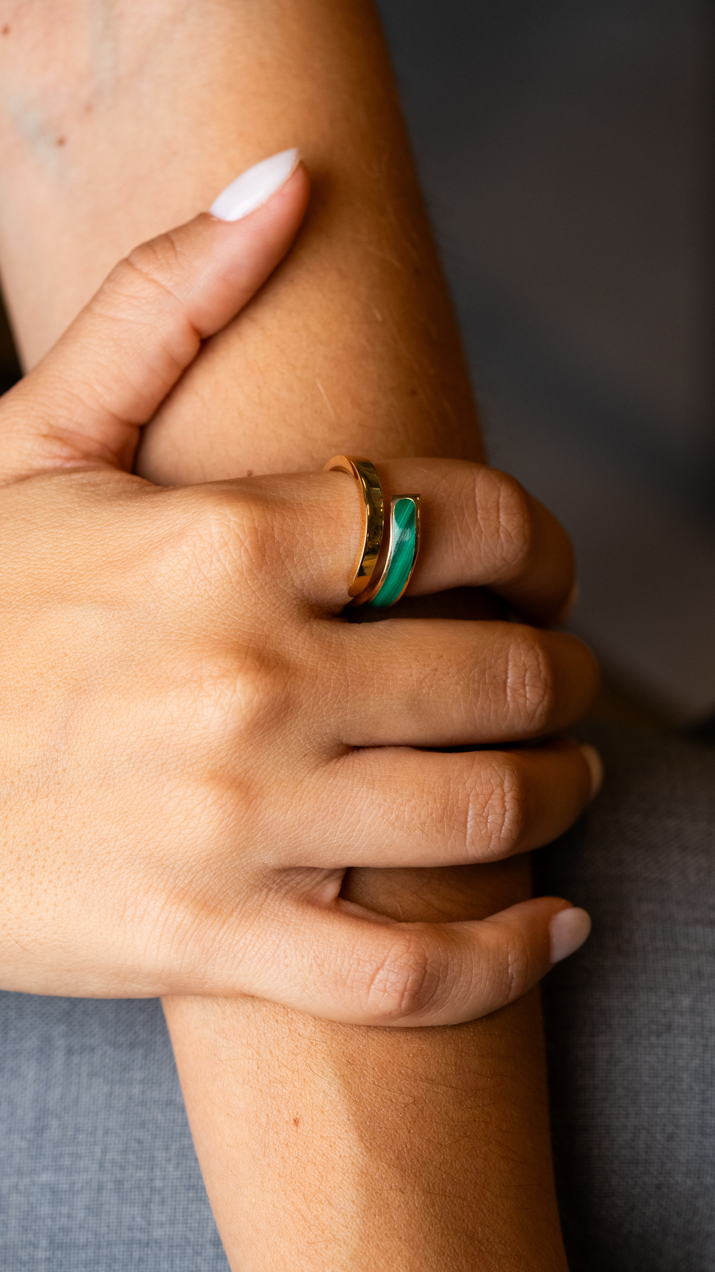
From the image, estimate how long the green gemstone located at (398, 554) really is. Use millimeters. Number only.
16

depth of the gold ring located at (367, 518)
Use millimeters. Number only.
163

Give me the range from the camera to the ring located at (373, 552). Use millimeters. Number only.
164

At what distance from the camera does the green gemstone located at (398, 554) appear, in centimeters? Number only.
16.6

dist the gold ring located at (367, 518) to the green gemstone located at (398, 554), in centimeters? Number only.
0.7

